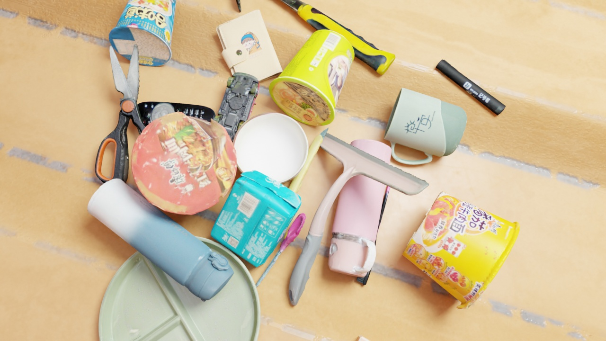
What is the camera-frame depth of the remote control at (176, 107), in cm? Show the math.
Edges: (139, 114), (212, 109)
Actual size across the view: about 11.9 cm
Size in the image = sqrt((212 - 139)^2 + (114 - 109)^2) = 73 px
Focal length: about 430 px
Distance = focal length * actual size / size in the image = 430 * 11.9 / 73 = 70.1 cm
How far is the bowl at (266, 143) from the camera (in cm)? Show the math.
Edges: (234, 146), (308, 146)
Actual size across the view: about 11.5 cm
Size in the image = 308 - 234 = 74 px
Distance = focal length * actual size / size in the image = 430 * 11.5 / 74 = 66.8 cm
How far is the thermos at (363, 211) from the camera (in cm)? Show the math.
Edges: (373, 140), (348, 275)
Actual size across the view: about 20.2 cm
Size in the image = sqrt((373 - 348)^2 + (275 - 140)^2) = 137 px
Distance = focal length * actual size / size in the image = 430 * 20.2 / 137 = 63.4 cm
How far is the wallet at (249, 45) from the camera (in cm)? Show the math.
Edges: (236, 17), (260, 80)
Actual size across the view: about 11.4 cm
Size in the image = sqrt((260 - 236)^2 + (80 - 17)^2) = 67 px
Distance = focal length * actual size / size in the image = 430 * 11.4 / 67 = 73.2 cm
